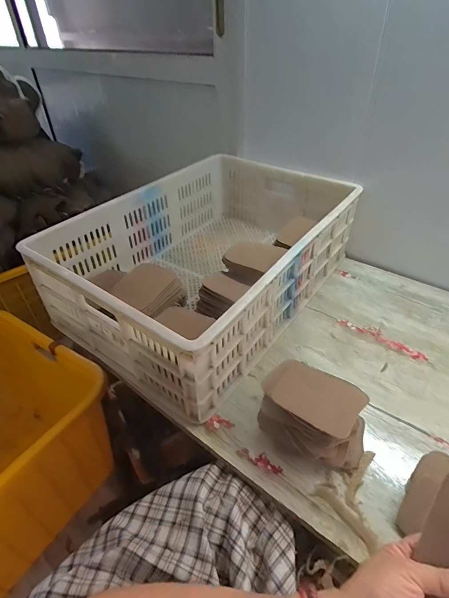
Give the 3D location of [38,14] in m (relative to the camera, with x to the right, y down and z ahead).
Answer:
(-0.792, -1.211, 1.506)

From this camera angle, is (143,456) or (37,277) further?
(143,456)

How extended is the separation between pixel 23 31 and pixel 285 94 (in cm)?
147.6

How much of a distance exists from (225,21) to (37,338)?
1060mm

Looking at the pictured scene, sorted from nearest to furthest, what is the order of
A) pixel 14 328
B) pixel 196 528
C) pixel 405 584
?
1. pixel 405 584
2. pixel 196 528
3. pixel 14 328

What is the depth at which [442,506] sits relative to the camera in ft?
1.113

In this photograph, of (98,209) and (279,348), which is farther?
(98,209)

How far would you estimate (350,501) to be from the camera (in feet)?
1.522

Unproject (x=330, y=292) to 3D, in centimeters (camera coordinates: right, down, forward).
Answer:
(24.7, -1.6, 82.2)

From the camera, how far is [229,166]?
0.998 meters

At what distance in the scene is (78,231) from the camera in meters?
0.724

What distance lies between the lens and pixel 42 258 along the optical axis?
0.564 meters

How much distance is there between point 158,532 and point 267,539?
0.140 meters

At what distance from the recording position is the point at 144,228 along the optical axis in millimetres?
876

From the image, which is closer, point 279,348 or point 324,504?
point 324,504

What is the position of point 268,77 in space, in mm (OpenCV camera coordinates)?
(113, -574, 915)

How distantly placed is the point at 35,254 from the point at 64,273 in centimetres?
6.5

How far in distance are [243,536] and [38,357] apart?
98.5cm

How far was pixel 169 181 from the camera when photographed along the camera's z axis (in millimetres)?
897

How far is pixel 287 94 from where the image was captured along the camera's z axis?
0.956m

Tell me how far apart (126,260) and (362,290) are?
0.569 meters

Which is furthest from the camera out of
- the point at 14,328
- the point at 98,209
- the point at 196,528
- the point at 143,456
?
the point at 14,328

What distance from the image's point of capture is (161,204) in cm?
89.7
